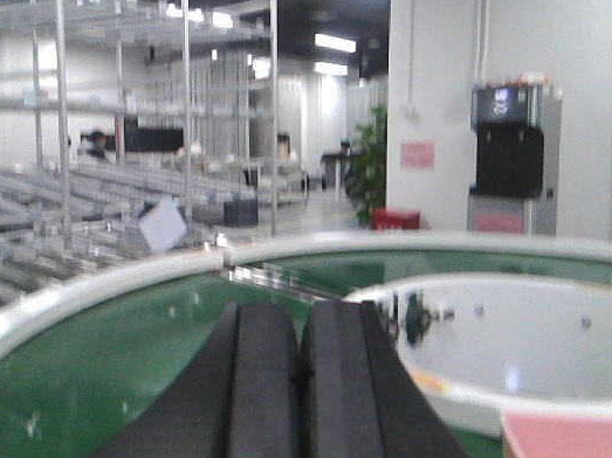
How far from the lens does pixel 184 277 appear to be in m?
1.292

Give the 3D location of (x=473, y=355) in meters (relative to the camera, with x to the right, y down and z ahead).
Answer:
(0.330, 0.250, 1.169)

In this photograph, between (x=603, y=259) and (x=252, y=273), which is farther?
(x=603, y=259)

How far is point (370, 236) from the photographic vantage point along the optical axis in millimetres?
1649

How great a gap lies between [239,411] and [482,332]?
115.5 cm

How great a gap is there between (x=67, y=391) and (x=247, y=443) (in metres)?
0.732

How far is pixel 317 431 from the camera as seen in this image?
84 mm

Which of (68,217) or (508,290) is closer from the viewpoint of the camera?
(508,290)

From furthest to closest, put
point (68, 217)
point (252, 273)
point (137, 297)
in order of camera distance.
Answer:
point (68, 217) → point (252, 273) → point (137, 297)

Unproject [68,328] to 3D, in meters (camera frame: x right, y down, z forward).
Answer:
(-0.390, 0.164, 0.961)

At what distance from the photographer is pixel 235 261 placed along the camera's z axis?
4.615ft

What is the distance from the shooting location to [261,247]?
1480mm

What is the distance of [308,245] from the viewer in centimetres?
155.1

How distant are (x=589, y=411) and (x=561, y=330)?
0.521m

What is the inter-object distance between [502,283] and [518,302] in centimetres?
4.6

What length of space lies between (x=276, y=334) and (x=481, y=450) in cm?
60.0

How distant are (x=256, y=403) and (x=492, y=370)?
1.173 metres

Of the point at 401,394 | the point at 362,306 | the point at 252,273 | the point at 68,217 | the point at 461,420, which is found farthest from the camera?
the point at 68,217

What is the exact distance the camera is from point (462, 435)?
66.4 centimetres

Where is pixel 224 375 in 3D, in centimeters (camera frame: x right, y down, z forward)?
(-1.3, 2.4, 9.5)

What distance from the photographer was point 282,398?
91 millimetres

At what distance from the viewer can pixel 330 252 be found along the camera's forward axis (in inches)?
61.57

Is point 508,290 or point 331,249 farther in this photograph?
point 331,249
